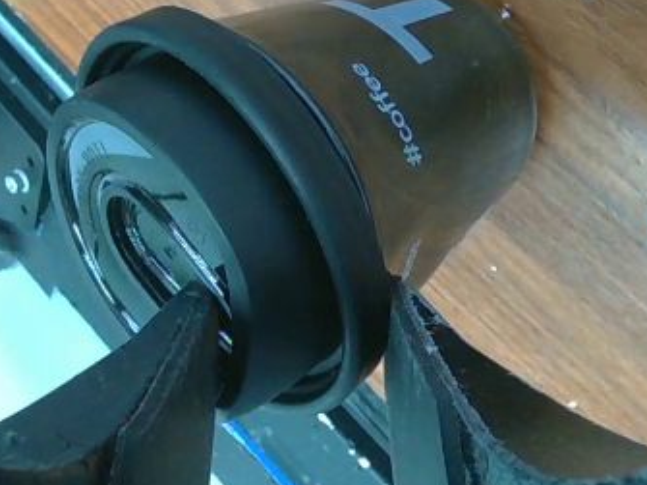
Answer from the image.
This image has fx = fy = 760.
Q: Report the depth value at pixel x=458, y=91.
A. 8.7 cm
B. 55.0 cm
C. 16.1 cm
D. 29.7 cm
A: C
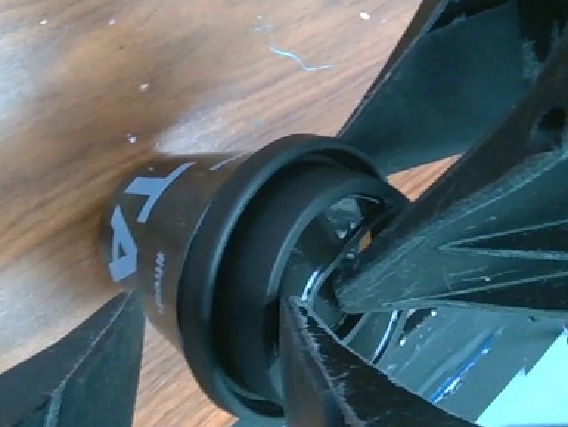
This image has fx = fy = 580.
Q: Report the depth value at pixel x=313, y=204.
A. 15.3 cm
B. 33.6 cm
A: A
